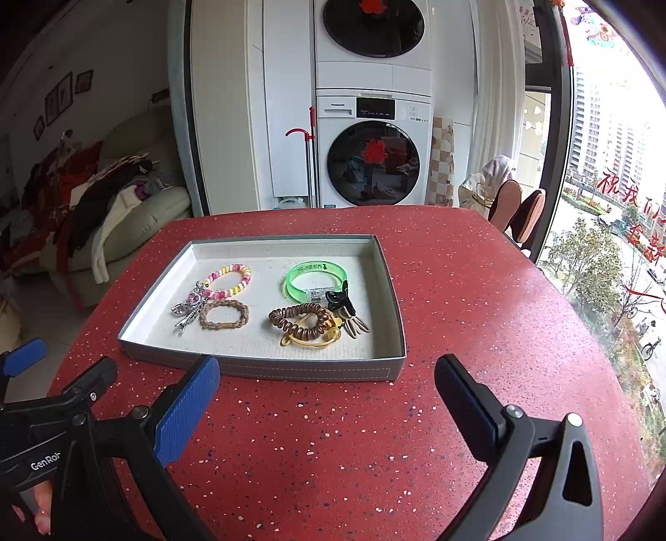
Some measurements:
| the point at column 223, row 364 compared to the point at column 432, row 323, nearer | point at column 223, row 364 |
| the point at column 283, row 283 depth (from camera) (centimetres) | 32.6 |
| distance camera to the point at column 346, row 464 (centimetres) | 15.7 |
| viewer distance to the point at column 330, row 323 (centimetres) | 26.2 |
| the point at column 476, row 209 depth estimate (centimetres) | 96.0 |
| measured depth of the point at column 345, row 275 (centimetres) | 31.3 |
